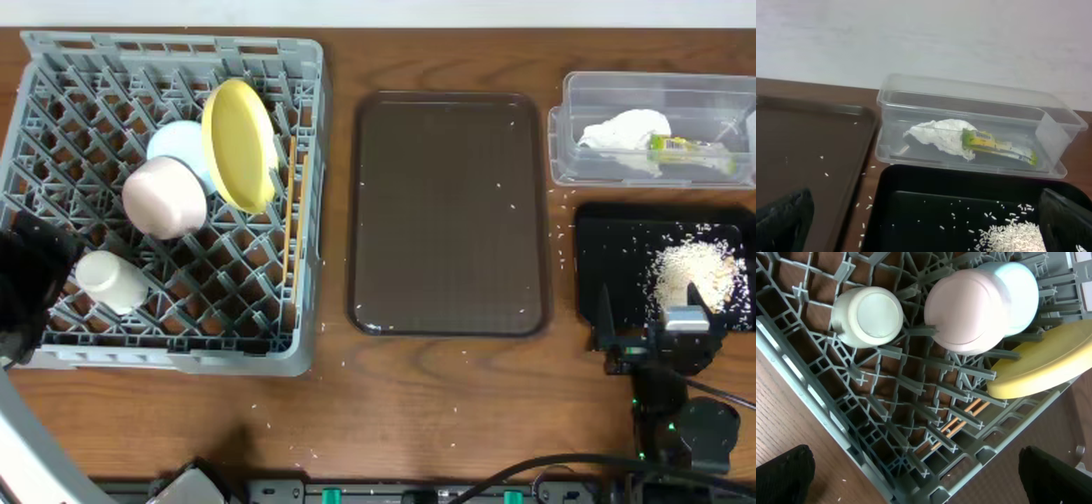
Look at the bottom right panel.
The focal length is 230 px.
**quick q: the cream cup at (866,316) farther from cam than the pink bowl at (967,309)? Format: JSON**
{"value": false}

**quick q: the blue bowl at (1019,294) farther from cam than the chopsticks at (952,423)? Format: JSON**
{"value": false}

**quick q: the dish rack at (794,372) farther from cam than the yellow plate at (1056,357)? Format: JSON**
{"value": false}

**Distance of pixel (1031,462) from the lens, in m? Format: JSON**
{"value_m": 0.085}

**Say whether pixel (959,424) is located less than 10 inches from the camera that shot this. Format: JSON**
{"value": false}

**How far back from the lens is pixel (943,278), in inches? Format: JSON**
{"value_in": 11.5}

